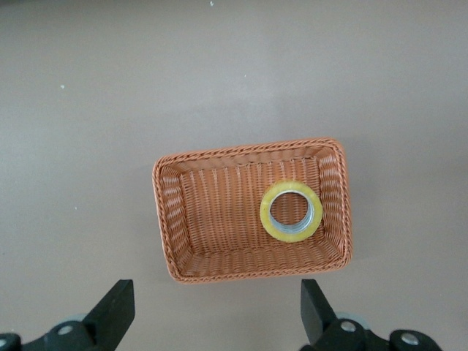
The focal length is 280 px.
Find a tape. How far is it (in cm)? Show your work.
Position in the image: (288, 233)
Opposite edges: (259, 211), (322, 211)
Size in pixels = 322 − 259 = 63 px
Physical size ≈ 11.2 cm
Depth = focal length × physical size / size in pixels = 280 × 11.2 / 63 = 49.8 cm
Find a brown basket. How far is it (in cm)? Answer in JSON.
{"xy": [210, 190], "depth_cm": 56.4}
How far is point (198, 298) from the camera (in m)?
0.594
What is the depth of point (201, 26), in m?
0.539
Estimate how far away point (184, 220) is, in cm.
56.8
